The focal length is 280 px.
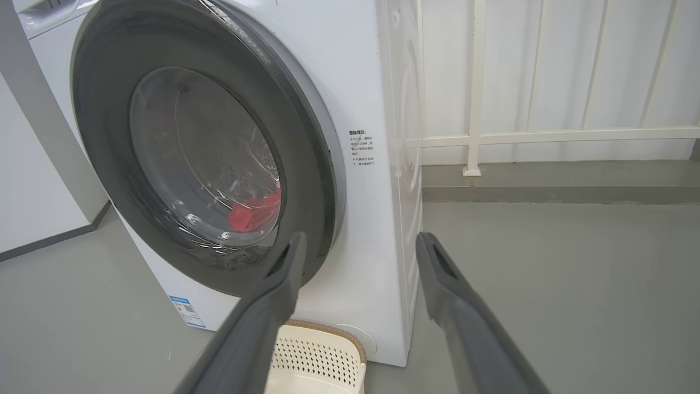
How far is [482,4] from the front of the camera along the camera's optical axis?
40.36 inches

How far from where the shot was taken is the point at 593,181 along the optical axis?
1069 mm

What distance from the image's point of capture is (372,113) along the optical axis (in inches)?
13.81

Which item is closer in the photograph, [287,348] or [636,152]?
[287,348]

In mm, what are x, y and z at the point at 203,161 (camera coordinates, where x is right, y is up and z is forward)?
(-299, 72, 568)

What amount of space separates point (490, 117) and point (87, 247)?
2120 millimetres

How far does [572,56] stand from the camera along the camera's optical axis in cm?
107.9

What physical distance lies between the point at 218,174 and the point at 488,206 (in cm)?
105.2

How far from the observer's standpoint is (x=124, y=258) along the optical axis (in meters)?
1.240

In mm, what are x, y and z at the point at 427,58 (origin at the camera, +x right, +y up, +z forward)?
(328, 590, 1219)

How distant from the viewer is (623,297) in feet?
2.152

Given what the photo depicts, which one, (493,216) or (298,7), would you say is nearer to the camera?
(298,7)

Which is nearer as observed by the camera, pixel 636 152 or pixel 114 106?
pixel 114 106

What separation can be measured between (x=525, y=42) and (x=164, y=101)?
1.271 metres

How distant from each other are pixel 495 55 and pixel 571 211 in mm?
696

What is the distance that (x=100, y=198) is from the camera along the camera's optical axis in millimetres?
1782

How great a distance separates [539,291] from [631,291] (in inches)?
8.82

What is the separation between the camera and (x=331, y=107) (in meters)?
0.363

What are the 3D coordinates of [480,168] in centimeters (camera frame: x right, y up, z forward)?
(62.2, 13.5, 133.8)

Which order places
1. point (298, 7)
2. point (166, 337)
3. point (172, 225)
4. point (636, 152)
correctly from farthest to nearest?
point (636, 152)
point (166, 337)
point (172, 225)
point (298, 7)

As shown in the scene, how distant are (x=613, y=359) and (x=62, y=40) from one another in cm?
117.7

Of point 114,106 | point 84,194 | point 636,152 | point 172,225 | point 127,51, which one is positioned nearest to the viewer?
point 127,51

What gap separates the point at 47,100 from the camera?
59.73 inches
